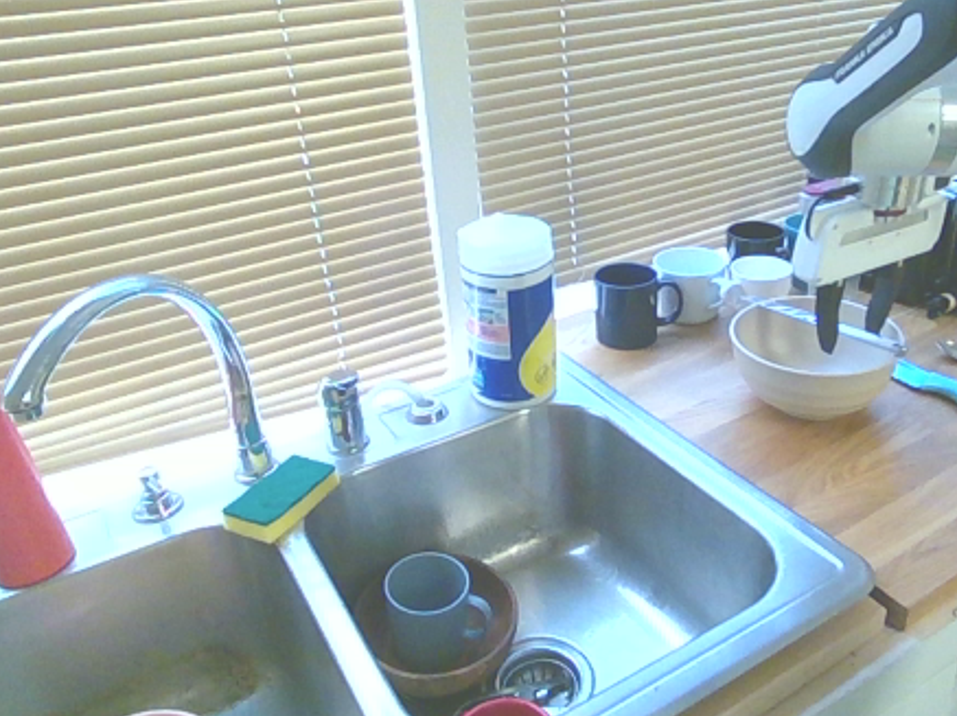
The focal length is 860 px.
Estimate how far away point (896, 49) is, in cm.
61.4
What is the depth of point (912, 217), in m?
0.907
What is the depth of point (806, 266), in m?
0.853
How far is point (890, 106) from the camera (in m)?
0.649
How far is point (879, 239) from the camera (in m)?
0.885
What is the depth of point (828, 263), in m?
0.854
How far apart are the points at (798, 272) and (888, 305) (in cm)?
15.8
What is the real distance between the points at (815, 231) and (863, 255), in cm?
7.8
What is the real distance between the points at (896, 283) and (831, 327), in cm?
10.3
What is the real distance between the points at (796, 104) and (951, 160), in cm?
14.0
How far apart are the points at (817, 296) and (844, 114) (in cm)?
27.3
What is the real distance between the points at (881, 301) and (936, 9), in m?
0.449
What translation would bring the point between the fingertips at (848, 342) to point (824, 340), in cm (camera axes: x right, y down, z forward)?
-3.9, -0.5, -3.5
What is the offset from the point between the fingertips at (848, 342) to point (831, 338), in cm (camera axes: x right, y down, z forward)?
-3.4, -0.8, -4.1
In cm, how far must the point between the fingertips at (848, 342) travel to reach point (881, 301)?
5.9
